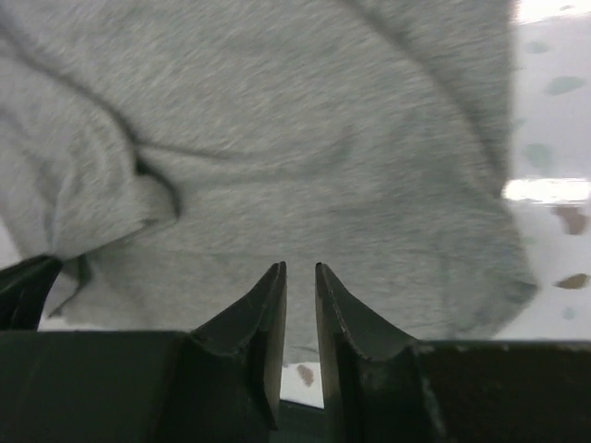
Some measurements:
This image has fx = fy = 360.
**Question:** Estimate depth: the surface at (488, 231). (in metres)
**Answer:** Depth: 0.197m.

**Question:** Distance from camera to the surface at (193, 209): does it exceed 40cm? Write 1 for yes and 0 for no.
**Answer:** 0

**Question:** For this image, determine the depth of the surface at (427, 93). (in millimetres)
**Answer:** Roughly 184mm from the viewpoint.

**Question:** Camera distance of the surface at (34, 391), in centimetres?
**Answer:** 3.0cm from the camera.

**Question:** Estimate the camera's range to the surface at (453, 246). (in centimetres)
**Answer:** 20.8cm or so.

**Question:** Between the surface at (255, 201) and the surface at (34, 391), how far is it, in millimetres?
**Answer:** It comes to 214mm.

